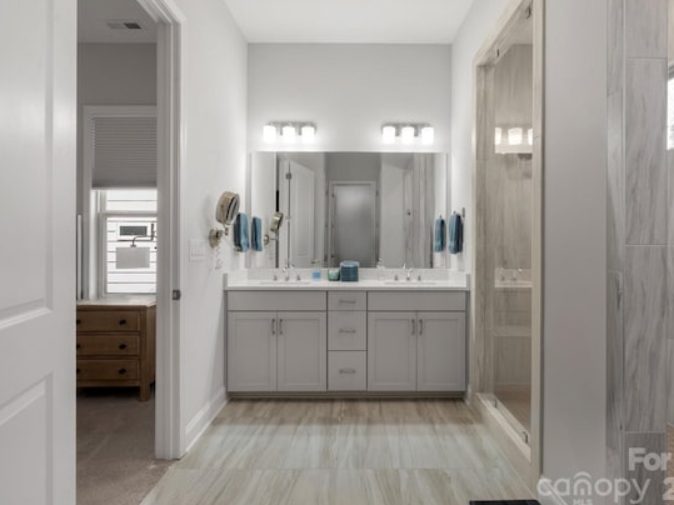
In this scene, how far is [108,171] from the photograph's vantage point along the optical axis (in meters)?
4.14

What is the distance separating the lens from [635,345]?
1466 mm

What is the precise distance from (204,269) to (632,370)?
2.37 metres

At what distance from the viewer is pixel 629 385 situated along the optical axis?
146 cm

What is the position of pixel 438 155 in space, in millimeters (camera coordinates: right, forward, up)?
(856, 4154, 817)

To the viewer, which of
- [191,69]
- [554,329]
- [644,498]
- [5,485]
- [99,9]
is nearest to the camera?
[5,485]

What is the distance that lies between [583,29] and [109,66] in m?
3.66

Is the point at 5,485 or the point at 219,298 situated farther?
the point at 219,298

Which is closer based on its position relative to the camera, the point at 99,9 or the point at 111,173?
the point at 99,9

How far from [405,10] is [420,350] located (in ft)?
8.04

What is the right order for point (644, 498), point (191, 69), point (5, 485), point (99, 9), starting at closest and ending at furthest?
point (5, 485) → point (644, 498) → point (191, 69) → point (99, 9)

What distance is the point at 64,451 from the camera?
1.47 metres

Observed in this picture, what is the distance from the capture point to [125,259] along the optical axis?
4.09 m

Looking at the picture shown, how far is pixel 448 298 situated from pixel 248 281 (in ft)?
5.27

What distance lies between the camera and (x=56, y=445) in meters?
1.43

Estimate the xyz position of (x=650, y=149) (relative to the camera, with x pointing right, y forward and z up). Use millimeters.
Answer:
(954, 1470, 314)

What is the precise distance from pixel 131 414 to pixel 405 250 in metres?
2.37

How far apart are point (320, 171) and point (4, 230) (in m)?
3.13

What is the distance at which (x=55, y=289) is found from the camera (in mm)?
1426

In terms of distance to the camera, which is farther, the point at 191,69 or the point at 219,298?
the point at 219,298

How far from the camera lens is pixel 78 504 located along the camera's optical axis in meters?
2.16

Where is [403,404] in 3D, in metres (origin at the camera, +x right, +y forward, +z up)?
(0.48, 3.53, -1.09)

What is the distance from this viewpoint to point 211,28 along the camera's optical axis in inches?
126
